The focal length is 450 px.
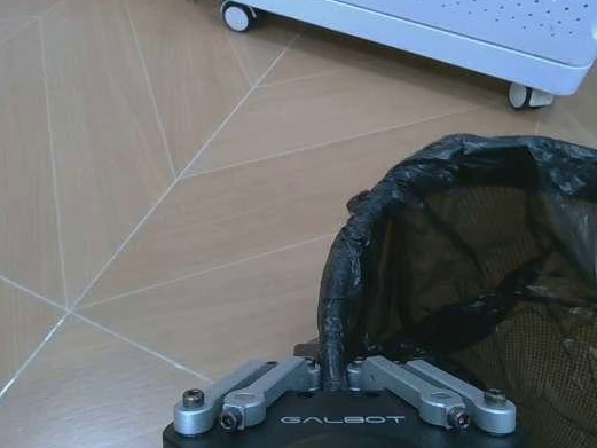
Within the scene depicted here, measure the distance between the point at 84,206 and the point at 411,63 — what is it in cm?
52.9

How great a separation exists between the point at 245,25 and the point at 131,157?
0.308 meters

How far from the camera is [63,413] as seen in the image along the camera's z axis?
0.407 meters

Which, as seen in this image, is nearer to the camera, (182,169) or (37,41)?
(182,169)

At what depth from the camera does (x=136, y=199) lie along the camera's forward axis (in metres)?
0.553

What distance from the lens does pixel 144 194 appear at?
0.558 meters

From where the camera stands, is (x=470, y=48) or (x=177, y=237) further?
(x=470, y=48)

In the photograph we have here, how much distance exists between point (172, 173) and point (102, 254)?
0.136 meters

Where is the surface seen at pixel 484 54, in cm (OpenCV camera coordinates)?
(24.6, -22.5, 60.5)

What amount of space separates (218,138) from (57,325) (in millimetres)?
305

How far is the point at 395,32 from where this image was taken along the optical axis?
0.637m

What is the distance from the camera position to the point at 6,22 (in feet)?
2.492

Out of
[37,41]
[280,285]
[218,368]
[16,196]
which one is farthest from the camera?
[37,41]

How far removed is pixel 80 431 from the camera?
39.8 centimetres

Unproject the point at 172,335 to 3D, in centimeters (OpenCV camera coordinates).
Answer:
(-12.8, 11.3, 45.4)

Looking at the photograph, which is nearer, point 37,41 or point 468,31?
point 468,31

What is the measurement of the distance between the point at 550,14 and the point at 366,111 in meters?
0.249

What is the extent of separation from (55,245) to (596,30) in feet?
2.212

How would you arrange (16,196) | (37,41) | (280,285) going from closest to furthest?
1. (280,285)
2. (16,196)
3. (37,41)

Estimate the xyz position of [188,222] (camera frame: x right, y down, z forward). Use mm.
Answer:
(-130, -1, 536)

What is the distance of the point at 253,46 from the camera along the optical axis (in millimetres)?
740

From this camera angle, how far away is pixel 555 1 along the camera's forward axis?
52.6cm

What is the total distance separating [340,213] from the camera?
0.550 m
